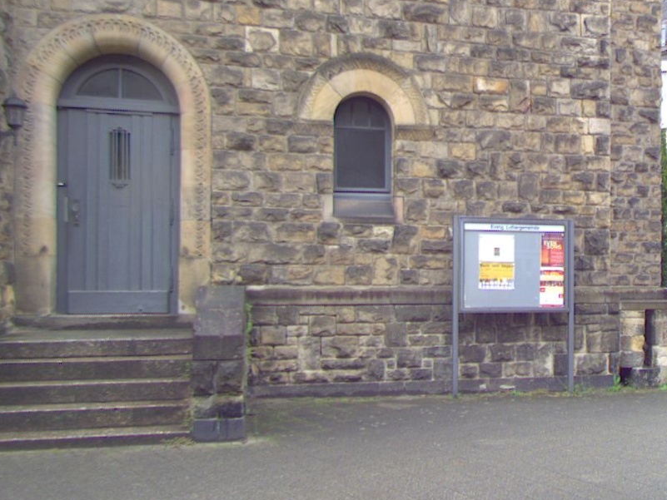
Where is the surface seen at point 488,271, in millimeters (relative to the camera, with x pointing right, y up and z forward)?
(1767, -231, 9332)

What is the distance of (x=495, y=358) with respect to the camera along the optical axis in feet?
31.2

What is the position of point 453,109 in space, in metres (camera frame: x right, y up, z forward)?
(1.42, 1.60, 9.71)

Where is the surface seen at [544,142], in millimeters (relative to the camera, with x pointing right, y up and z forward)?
(2549, 1264, 9819)

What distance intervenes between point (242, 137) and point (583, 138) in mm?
3999

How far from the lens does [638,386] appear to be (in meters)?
9.66

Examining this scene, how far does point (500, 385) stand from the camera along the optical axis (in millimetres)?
9540

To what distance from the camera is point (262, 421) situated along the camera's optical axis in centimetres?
783

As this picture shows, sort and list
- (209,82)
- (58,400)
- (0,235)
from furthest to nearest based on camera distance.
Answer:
(209,82)
(0,235)
(58,400)

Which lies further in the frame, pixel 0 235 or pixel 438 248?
pixel 438 248

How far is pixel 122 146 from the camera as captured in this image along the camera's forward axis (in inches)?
378

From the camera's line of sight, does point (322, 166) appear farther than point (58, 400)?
Yes

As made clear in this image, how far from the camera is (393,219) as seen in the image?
9.58 m

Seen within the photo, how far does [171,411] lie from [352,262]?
2963 mm

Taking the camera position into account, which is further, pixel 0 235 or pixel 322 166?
pixel 322 166

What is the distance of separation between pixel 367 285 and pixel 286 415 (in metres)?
2.03

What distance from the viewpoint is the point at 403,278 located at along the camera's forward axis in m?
9.56

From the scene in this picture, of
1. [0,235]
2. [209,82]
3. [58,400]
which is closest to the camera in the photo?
[58,400]

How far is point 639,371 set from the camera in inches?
380

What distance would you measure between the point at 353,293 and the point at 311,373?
3.20ft

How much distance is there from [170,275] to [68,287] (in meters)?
1.01

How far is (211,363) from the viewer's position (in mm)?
7073

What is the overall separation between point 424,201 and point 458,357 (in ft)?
5.82
